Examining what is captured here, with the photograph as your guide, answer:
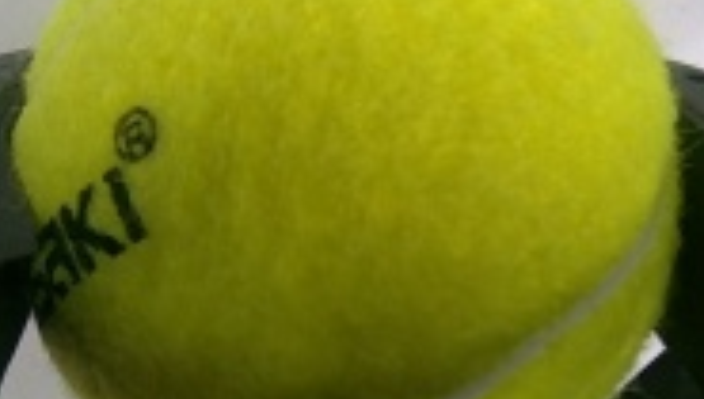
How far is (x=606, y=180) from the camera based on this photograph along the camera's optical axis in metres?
0.060

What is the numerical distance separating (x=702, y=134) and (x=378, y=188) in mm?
35

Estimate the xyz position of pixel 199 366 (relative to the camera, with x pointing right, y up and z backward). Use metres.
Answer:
(-0.011, -0.012, -0.061)

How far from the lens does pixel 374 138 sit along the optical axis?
55 millimetres

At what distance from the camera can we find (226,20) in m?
0.057

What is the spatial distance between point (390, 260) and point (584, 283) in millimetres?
14

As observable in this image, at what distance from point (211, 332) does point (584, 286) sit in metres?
0.027

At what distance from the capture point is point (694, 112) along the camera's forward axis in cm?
7.8

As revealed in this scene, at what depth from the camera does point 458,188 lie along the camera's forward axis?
5.6 cm

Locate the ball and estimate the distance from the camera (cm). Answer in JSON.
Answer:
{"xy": [344, 176], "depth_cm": 5.5}

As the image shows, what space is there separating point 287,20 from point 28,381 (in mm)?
132

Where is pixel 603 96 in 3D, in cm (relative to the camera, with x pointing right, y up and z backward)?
(1.8, 0.8, -6.2)

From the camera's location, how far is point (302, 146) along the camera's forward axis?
0.055 metres

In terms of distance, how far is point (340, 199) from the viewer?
0.055m

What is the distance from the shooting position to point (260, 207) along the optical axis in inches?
2.21
